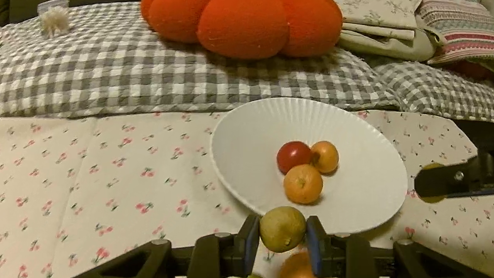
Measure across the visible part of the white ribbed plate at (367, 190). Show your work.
True size ~ 20.5 cm
Edge pixels: (212, 137), (406, 190)
Size in the image = sqrt((406 - 212)**2 + (190 - 137)**2) = 201 px
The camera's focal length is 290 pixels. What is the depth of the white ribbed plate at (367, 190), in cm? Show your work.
Depth = focal length * true size / size in the image = 290 * 20.5 / 201 = 29.6 cm
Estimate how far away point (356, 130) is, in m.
0.35
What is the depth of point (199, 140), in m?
0.33
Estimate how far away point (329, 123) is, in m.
0.36
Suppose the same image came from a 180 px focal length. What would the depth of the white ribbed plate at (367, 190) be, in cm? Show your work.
Depth = focal length * true size / size in the image = 180 * 20.5 / 201 = 18.4 cm
